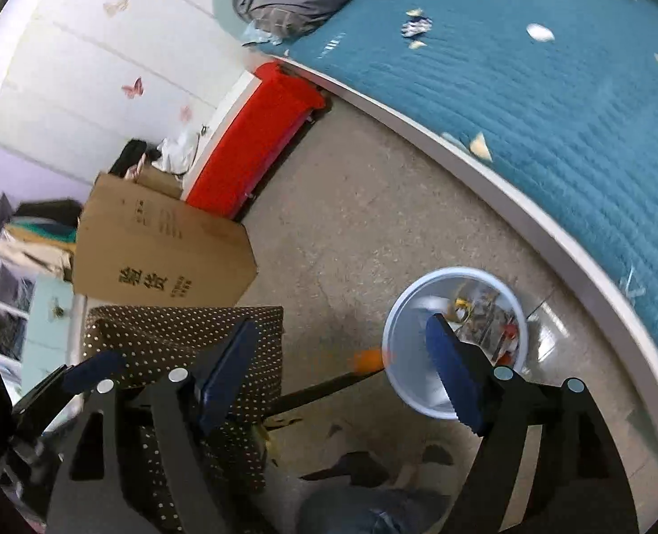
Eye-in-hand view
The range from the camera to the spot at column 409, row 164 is 32.4 in.
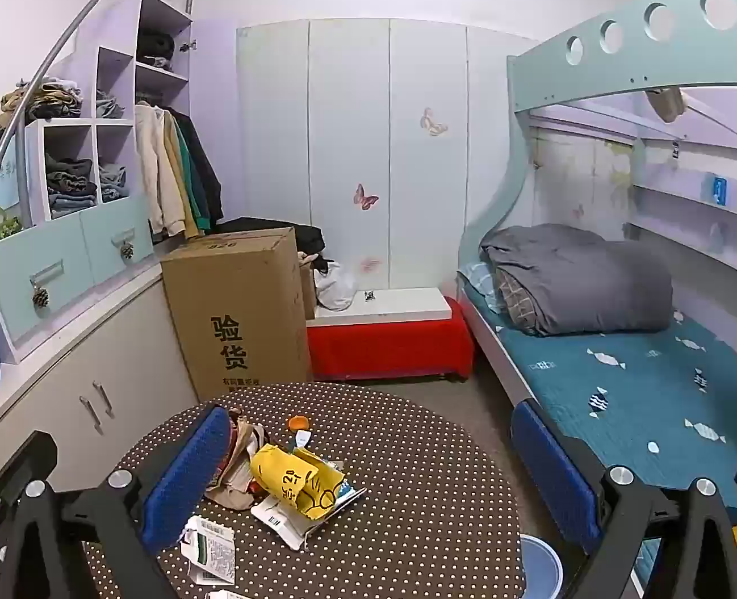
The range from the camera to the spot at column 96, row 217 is 32.6 in.
